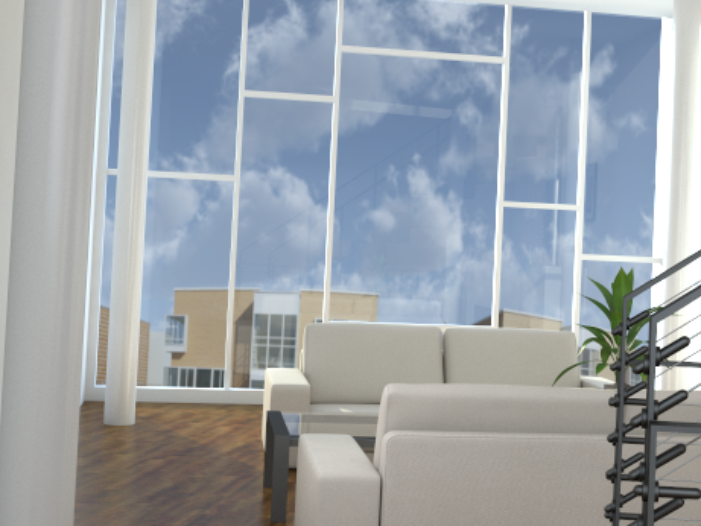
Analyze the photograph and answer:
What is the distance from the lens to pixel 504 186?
7.97 meters

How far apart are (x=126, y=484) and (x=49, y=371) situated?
2.55 m

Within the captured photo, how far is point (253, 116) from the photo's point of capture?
7.81 metres

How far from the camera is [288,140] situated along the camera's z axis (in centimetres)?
784

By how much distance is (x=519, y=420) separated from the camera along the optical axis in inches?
138

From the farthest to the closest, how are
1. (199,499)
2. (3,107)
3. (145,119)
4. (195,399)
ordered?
(195,399), (145,119), (199,499), (3,107)

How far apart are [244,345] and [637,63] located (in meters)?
2.91

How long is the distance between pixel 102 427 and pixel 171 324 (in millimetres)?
1265

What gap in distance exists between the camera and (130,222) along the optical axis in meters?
6.69

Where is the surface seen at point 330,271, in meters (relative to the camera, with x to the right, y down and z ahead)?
(-0.11, 0.05, 7.85)

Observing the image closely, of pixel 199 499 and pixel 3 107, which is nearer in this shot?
pixel 3 107

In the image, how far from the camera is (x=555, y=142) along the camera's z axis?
8029 millimetres

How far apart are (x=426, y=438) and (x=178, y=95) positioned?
4.73 meters

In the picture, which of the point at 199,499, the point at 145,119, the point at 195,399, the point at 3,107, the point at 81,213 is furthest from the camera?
the point at 195,399

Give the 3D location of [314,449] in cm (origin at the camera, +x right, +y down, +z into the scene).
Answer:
(-10, 51, 378)

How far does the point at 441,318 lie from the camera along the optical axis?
7.96 meters

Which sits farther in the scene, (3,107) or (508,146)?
(508,146)

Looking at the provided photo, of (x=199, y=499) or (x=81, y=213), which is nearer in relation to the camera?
(x=81, y=213)

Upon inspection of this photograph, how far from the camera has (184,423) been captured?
22.5 ft

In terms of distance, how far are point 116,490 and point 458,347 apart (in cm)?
183

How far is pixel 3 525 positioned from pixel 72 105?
2.66 ft

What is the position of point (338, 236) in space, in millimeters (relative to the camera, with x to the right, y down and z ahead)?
(-67, -157, 7885)

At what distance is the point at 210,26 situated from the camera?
778cm
